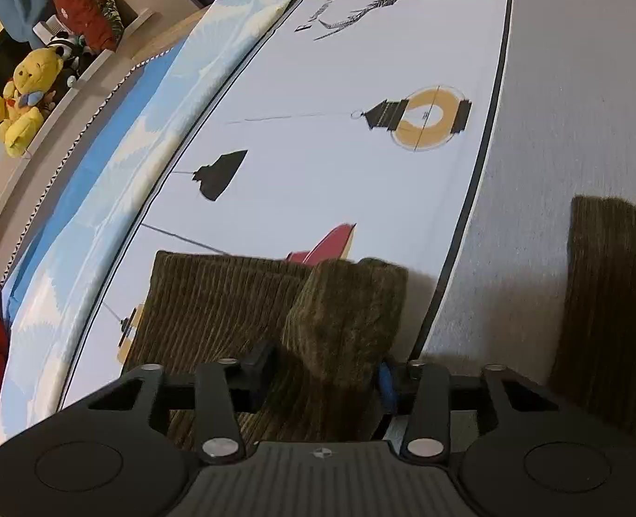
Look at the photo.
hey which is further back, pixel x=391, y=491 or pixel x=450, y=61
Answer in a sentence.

As for pixel x=391, y=491 and pixel x=450, y=61, the farther away is pixel x=450, y=61.

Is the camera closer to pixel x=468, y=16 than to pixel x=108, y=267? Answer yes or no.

Yes

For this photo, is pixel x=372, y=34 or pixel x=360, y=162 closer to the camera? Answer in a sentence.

Comparing pixel x=372, y=34 and pixel x=360, y=162, the smaller distance from the camera belongs to pixel x=360, y=162.

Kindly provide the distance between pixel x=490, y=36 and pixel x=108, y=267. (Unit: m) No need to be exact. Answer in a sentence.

The Euclidean distance from pixel x=490, y=36 to pixel x=108, y=267 measures 0.46 metres.

